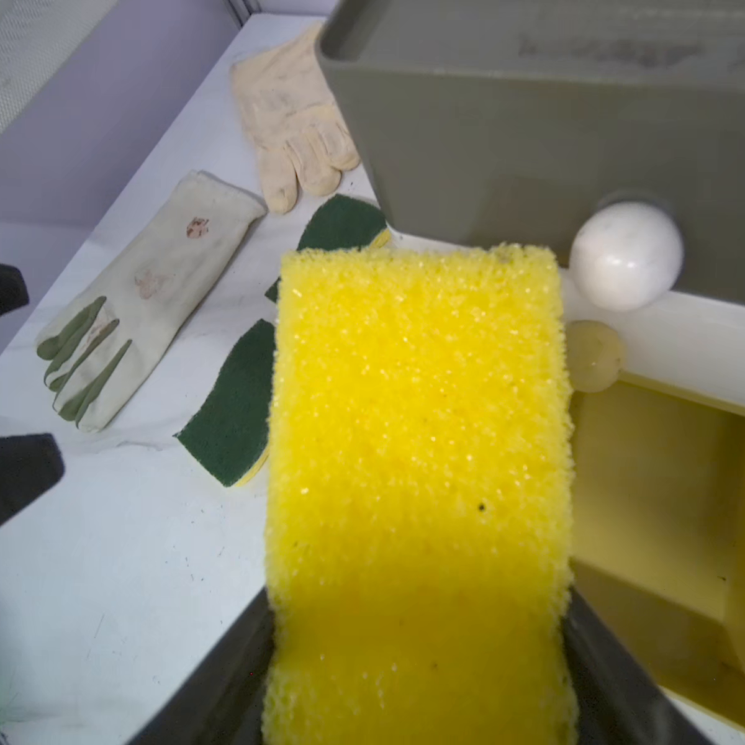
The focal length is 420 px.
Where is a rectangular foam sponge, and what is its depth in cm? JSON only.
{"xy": [416, 452], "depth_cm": 9.0}
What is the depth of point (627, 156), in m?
0.108
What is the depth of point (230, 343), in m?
0.376
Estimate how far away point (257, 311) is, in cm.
38.1
